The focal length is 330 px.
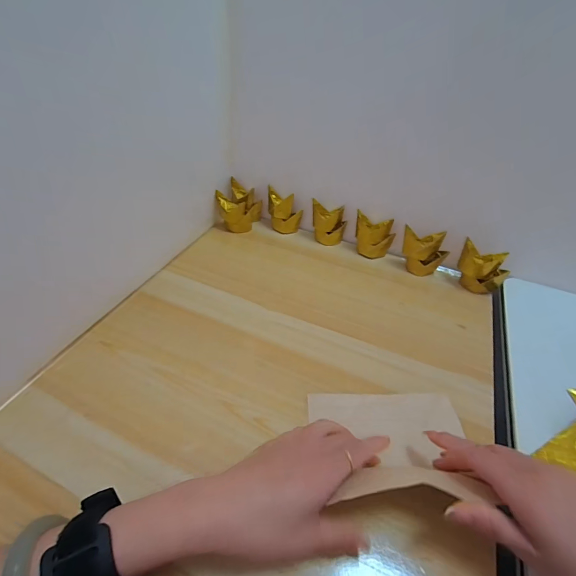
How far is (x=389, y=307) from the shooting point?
0.450 metres

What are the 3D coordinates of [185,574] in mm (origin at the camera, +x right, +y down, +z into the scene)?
(-72, 203, 232)

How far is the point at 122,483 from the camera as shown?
0.278 metres

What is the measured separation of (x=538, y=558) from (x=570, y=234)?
53.5cm

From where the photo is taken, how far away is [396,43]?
1.955 ft

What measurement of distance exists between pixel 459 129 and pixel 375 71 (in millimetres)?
199

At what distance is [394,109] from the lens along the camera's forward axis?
66.4cm

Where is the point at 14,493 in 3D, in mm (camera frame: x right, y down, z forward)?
(-228, 171, 272)

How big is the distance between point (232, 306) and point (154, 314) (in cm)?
9.9

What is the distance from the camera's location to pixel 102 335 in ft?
1.291

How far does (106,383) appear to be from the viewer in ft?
1.137

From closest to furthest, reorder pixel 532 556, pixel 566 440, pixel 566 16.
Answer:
pixel 532 556, pixel 566 440, pixel 566 16

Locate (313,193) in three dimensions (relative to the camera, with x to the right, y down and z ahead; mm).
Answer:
(61, -231, 796)

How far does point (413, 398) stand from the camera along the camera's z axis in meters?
0.339

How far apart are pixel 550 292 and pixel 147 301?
23.21 inches

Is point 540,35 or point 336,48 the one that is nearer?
point 540,35

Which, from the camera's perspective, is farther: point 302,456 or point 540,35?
point 540,35

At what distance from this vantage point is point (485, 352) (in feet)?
1.309

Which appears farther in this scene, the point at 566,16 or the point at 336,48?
the point at 336,48

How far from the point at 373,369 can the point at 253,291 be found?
19.6cm

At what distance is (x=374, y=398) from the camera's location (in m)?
0.342

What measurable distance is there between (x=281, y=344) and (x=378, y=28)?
0.601m

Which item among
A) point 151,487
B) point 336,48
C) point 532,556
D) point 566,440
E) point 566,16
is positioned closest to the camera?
point 532,556
